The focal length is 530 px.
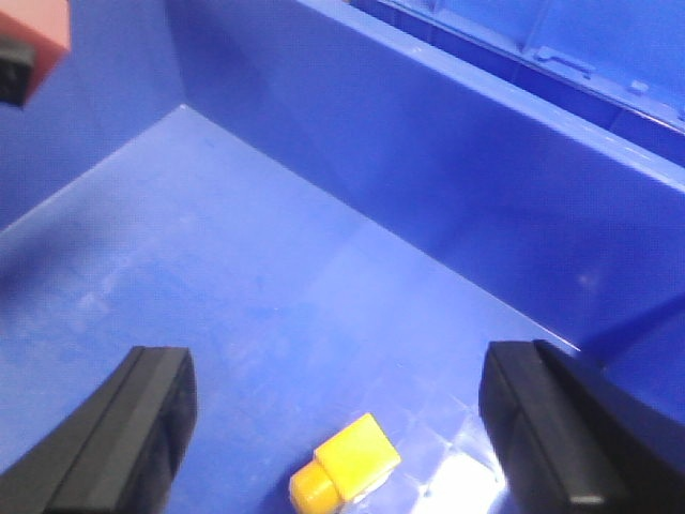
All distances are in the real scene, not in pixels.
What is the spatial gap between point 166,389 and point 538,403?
0.067 metres

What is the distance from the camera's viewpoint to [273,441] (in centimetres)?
34.7

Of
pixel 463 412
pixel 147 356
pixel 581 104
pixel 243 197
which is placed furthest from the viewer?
pixel 243 197

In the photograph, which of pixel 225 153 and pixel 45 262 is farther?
pixel 225 153

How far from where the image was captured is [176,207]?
0.449 m

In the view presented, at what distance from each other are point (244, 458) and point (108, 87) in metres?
0.305

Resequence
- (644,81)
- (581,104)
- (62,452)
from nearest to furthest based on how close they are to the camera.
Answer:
(62,452)
(644,81)
(581,104)

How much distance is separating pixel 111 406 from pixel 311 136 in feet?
1.172

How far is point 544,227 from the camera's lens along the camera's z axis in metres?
0.348

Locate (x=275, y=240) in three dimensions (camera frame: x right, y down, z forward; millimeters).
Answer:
(-56, -2, 438)

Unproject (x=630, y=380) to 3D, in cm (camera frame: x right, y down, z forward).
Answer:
(17.5, 8.4, 32.7)

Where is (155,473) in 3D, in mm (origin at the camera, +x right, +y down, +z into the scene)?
(-32, 39, 90)

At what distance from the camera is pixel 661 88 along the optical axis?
1.034ft

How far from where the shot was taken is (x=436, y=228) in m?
0.412

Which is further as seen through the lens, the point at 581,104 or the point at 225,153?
the point at 225,153

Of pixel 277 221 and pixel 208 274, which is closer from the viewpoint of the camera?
pixel 208 274

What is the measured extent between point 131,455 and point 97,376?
31.4 centimetres

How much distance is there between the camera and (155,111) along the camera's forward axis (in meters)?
0.488

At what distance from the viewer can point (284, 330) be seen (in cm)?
39.3

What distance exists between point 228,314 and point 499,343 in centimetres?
31.0

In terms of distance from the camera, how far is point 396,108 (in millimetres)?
360

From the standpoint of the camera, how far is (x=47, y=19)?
0.647 feet

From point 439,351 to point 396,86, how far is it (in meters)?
0.193
